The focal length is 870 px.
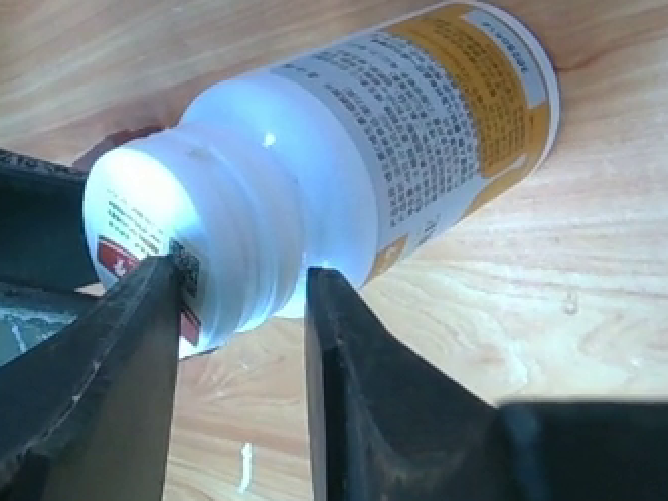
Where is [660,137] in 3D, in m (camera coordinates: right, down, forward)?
(0.072, -0.025, 0.196)

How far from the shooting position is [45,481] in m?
0.073

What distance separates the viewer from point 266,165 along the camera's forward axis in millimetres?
148

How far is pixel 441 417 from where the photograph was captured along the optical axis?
0.266 ft

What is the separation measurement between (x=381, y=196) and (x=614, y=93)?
0.073 m

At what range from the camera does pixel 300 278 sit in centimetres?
15.3

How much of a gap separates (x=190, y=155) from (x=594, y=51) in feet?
0.339

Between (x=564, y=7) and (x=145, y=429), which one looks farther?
(x=564, y=7)

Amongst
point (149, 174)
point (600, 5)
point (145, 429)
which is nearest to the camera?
point (145, 429)

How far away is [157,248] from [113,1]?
19.5 cm

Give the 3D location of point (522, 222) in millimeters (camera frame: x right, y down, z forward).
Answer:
(49, -8, 230)

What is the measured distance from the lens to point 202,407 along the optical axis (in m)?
0.379

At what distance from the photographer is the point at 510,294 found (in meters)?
0.242

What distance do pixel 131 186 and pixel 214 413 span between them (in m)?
0.243

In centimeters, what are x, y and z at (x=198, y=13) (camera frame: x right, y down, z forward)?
(-4.5, -7.9, 28.0)

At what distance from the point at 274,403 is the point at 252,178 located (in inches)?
8.21

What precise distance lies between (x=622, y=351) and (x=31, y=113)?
27.7cm

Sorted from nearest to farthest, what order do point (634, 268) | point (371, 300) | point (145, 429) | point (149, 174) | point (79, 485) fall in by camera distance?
point (79, 485) < point (145, 429) < point (149, 174) < point (634, 268) < point (371, 300)

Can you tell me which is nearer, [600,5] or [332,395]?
[332,395]

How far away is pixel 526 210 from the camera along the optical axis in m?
0.227

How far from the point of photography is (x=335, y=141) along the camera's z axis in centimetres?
15.4

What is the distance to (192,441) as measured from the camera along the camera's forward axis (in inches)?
15.61

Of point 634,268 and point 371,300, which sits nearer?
point 634,268
